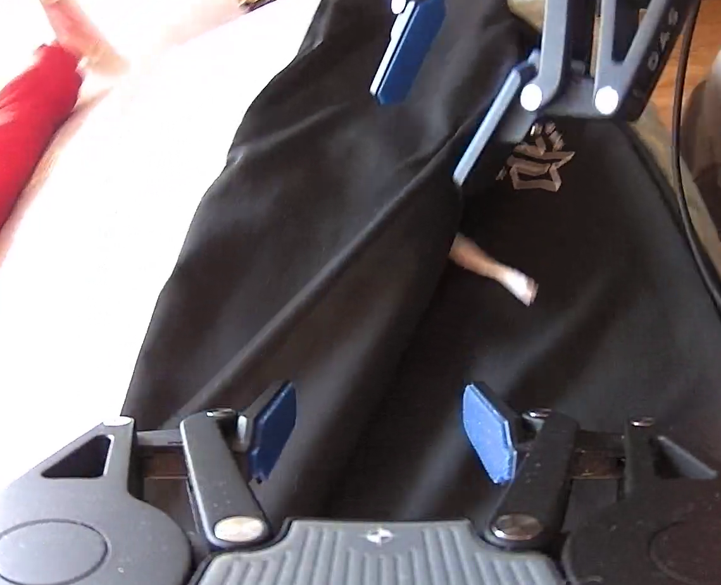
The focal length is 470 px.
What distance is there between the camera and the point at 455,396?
0.20 meters

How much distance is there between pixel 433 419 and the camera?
0.642 feet

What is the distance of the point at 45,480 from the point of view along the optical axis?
65 mm

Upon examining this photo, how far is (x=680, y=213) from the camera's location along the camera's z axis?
19.3 centimetres

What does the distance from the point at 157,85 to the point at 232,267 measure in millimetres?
485

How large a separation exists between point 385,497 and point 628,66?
0.18m

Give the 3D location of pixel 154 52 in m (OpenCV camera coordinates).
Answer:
(-0.829, -0.941, 1.569)

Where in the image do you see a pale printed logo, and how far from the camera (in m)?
(536, 163), 0.242 m

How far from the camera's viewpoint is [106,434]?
0.09 metres

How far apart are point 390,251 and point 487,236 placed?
0.171 ft

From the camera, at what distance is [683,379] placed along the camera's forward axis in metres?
0.16

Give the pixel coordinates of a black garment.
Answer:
(359,233)

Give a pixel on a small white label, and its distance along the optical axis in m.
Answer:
(511, 277), 0.210 m

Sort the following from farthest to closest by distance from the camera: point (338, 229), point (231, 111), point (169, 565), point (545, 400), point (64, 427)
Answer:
1. point (231, 111)
2. point (64, 427)
3. point (338, 229)
4. point (545, 400)
5. point (169, 565)

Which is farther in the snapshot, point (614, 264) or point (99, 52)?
point (99, 52)

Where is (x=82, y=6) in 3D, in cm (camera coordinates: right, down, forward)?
(-111.5, -111.3, 136.9)

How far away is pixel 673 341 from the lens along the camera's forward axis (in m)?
0.17

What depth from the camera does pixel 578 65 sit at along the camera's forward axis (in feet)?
0.42

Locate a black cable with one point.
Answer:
[690, 234]

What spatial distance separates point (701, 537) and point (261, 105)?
0.35 m

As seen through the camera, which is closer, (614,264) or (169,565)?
(169,565)
